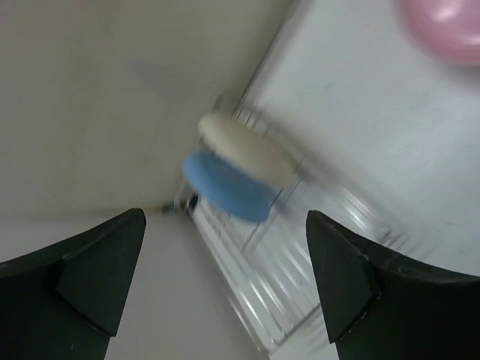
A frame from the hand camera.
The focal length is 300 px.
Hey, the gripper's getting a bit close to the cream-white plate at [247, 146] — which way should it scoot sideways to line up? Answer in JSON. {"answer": "right"}
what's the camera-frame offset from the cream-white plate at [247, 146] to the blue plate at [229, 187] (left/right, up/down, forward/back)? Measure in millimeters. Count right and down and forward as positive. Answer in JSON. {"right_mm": -32, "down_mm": 70, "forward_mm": 25}
